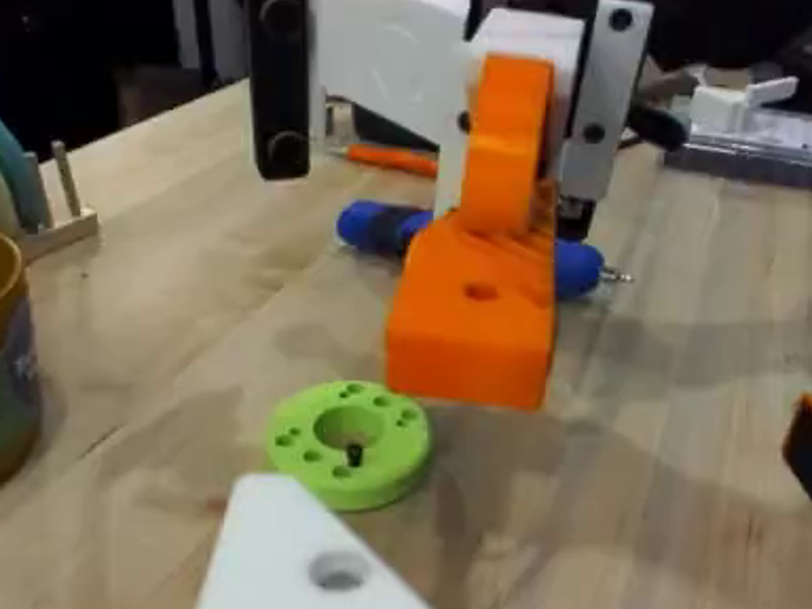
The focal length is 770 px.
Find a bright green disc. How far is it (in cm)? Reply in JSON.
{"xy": [343, 415], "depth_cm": 42.2}
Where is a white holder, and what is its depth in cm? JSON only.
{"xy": [56, 235], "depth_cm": 58.2}
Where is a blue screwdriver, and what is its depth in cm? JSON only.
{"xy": [375, 225], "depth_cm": 59.0}
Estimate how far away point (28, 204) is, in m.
0.55
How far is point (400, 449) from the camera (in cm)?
39.6
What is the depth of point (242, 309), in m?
0.53
